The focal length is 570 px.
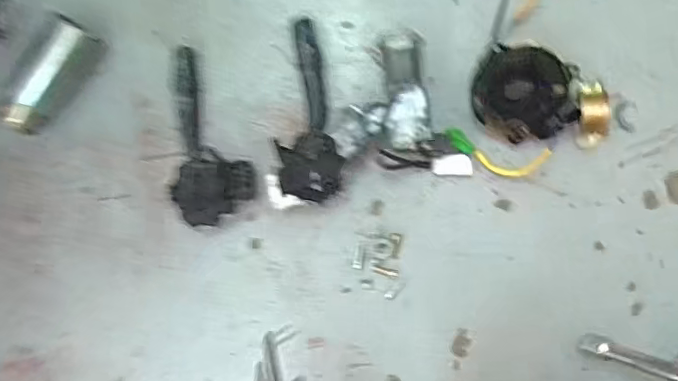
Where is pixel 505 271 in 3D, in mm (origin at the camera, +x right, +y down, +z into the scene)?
(178, 87, 615)

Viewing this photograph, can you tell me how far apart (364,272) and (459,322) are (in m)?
0.115

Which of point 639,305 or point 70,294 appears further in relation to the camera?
point 70,294

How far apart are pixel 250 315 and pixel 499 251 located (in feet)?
0.929

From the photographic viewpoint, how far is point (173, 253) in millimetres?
645

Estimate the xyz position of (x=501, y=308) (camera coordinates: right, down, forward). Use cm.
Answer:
(17.4, 12.6, 61.5)

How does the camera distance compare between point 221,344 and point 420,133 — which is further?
point 221,344

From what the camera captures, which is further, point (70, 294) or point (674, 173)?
point (70, 294)

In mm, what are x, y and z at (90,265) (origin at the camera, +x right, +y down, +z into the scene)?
(-286, 86, 658)

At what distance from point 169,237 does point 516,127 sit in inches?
15.52

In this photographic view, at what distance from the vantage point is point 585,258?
60.5 centimetres

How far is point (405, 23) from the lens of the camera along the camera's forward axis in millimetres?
624

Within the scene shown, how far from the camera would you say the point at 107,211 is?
0.649 meters

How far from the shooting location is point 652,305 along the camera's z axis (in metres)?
0.597

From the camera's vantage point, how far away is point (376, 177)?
62.2cm

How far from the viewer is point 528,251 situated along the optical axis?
0.612 meters

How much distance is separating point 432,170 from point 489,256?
112mm

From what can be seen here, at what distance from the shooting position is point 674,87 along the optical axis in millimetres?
594

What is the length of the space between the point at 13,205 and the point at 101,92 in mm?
168

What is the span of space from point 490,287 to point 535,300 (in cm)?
4.9

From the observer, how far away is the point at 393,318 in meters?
0.621
